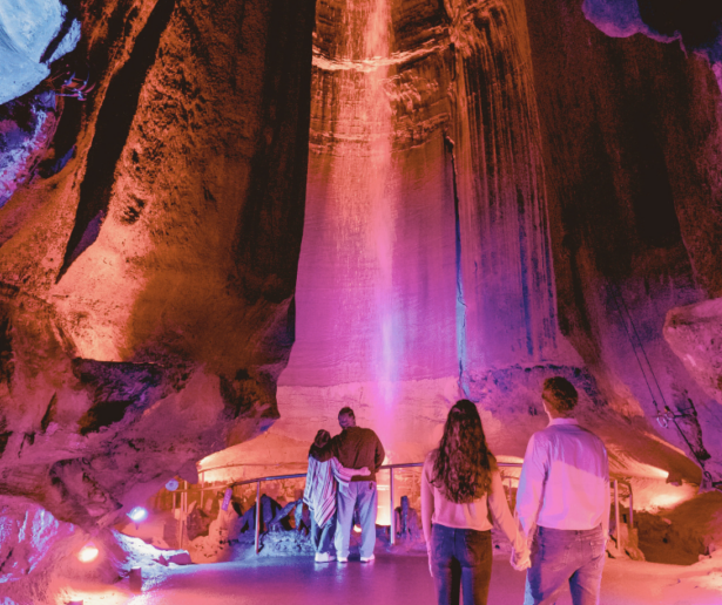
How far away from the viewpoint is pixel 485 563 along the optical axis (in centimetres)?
300

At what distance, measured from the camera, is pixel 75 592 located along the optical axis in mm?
5332

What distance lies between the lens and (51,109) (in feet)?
10.4

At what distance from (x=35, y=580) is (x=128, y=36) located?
14.9 ft

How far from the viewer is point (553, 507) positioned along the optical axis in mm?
2883

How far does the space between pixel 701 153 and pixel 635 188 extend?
109 centimetres

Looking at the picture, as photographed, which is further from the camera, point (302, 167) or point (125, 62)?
point (302, 167)

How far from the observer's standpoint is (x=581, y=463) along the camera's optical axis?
2.92 meters

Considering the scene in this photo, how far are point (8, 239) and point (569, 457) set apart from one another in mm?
3850

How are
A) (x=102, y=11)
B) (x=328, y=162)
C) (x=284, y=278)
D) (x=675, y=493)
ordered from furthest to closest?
1. (x=328, y=162)
2. (x=675, y=493)
3. (x=284, y=278)
4. (x=102, y=11)

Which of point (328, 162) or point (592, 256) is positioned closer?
point (592, 256)

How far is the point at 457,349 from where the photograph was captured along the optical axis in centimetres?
1178

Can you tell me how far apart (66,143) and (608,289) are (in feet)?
17.3

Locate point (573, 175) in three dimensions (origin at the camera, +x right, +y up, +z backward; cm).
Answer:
(233, 140, -610)

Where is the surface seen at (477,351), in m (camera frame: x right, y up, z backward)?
(2.18, -0.90, -10.63)

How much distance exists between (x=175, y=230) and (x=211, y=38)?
211 centimetres

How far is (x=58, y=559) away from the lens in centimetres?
533

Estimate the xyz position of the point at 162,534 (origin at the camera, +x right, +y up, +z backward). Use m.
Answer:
(-3.21, -3.74, -9.25)

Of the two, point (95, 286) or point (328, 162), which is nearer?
point (95, 286)

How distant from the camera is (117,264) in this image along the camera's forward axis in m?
5.07

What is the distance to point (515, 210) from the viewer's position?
9.70 m

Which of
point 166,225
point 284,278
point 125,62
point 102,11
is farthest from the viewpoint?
point 284,278

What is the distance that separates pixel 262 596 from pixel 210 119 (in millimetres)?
4635
